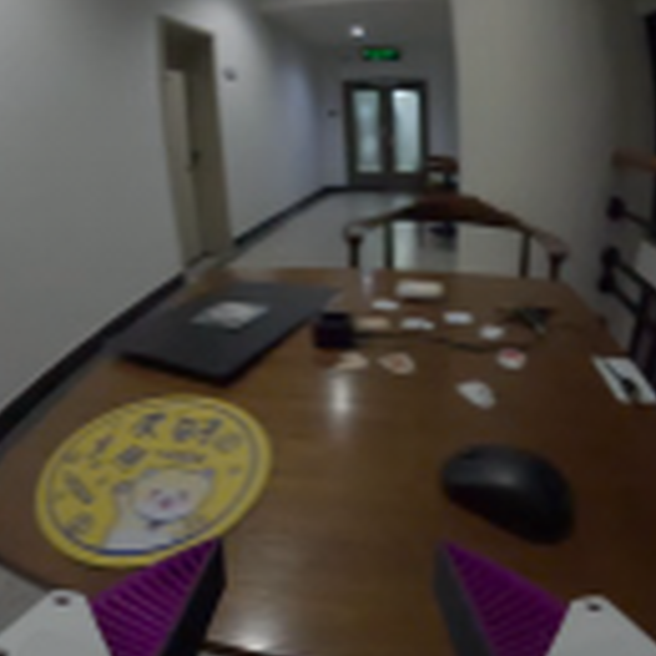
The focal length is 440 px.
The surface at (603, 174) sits 1.290m from the camera.
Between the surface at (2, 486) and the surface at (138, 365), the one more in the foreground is the surface at (2, 486).
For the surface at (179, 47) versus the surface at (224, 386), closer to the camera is the surface at (224, 386).
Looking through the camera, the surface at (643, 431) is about 0.356m away.
